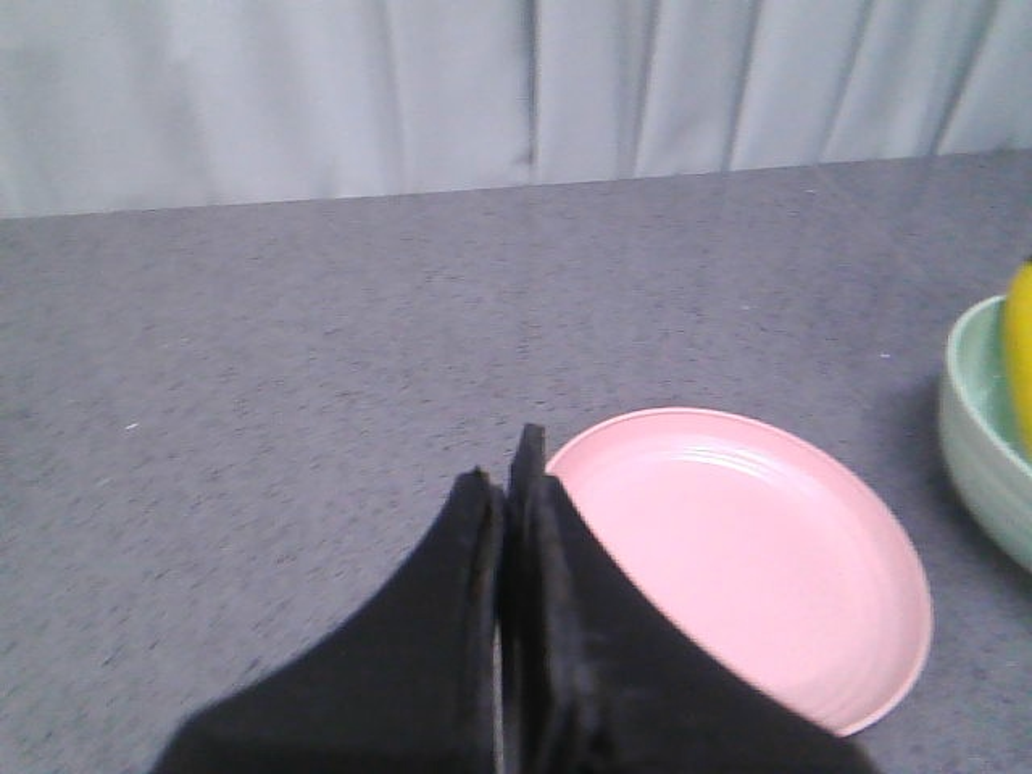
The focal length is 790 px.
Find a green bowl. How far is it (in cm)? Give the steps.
Pixel: (990, 471)
Edges: (962, 316), (1002, 548)
Apparent size = √((1002 − 962)² + (548 − 316)²) = 235 px
True size ≈ 12.3 cm
Depth = focal length × true size ÷ apparent size = 790 × 12.3 ÷ 235 = 41.3 cm
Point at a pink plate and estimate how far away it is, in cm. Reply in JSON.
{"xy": [765, 549], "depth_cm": 43.2}
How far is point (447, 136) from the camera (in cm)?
67.6
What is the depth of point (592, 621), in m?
0.08
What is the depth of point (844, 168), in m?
0.77
